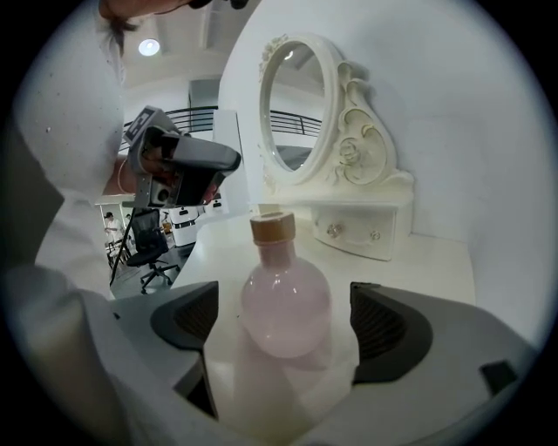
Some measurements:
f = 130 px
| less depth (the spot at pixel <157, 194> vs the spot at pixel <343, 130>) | The spot at pixel <157, 194>. |
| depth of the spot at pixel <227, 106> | 156 centimetres. |
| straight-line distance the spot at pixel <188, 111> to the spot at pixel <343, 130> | 463 centimetres. |
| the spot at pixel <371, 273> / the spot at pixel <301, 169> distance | 37 centimetres. |
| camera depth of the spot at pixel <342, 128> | 26 centimetres. |
